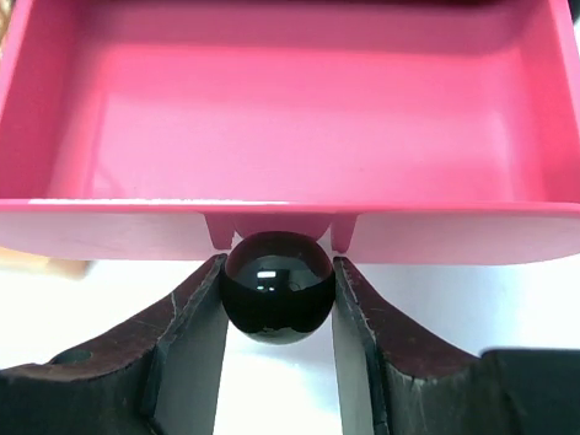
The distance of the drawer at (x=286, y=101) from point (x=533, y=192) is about 9 centimeters.
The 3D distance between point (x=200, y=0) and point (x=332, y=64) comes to 6 centimeters.
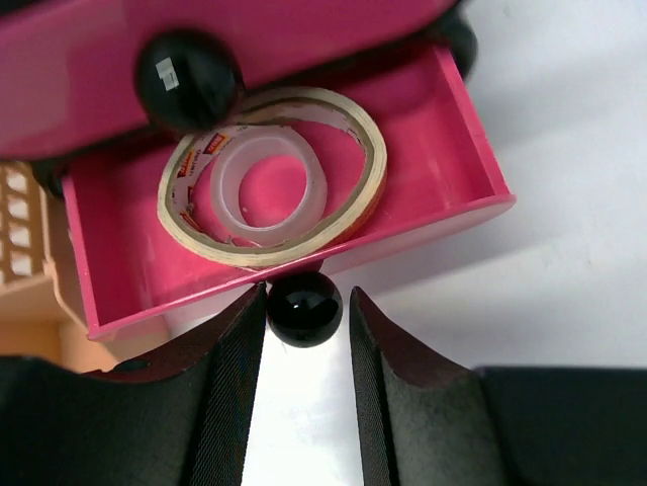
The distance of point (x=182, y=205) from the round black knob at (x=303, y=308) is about 8 centimeters.
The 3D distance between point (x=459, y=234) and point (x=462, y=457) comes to 21 centimeters.
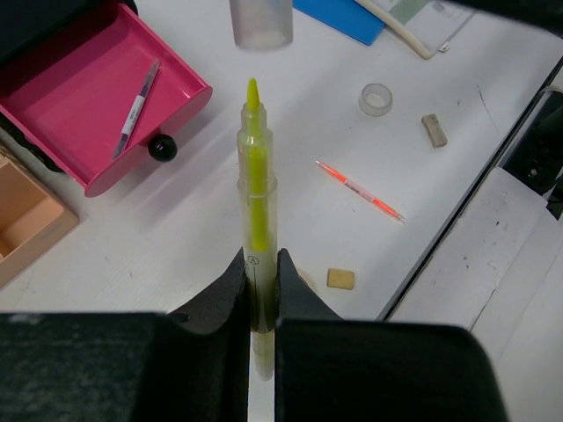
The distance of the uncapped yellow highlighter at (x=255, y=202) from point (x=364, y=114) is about 50 centimeters.
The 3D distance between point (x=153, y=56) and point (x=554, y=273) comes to 62 centimeters.
